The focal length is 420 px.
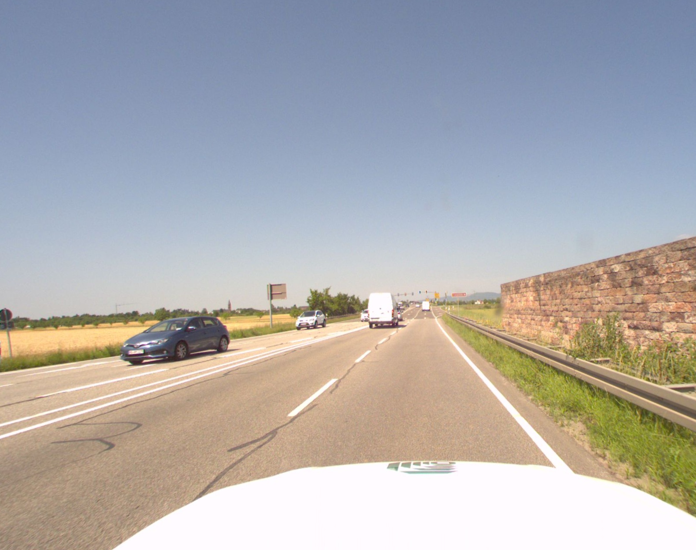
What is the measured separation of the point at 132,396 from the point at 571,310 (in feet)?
31.7

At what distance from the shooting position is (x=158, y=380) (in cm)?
1041

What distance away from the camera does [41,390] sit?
33.9 feet

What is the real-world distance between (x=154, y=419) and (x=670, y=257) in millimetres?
8110

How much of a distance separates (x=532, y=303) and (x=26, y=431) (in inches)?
479

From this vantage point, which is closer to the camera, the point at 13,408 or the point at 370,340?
the point at 13,408

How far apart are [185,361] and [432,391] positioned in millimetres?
9776

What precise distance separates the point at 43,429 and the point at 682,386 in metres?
7.78

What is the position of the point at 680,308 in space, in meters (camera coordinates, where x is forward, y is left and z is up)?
(5.67, -5.06, -0.48)

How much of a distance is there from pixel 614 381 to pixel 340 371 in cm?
680

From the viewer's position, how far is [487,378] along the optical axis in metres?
8.36

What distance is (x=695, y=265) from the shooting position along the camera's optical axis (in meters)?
5.35

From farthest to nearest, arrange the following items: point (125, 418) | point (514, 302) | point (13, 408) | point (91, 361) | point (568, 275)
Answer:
point (91, 361)
point (514, 302)
point (568, 275)
point (13, 408)
point (125, 418)

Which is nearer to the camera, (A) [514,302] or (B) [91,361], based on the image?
(A) [514,302]

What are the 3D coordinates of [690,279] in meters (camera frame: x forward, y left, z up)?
(5.44, -4.99, -0.04)

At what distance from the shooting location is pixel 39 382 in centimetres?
1219

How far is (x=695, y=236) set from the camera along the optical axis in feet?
17.5

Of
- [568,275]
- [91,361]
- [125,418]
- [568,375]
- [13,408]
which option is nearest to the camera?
[568,375]

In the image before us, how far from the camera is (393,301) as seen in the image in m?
31.3

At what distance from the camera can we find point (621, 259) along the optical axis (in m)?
7.36

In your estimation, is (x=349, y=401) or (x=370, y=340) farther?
(x=370, y=340)

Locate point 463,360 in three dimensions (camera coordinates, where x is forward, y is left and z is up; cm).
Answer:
(1126, -326, -234)

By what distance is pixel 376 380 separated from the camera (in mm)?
8735
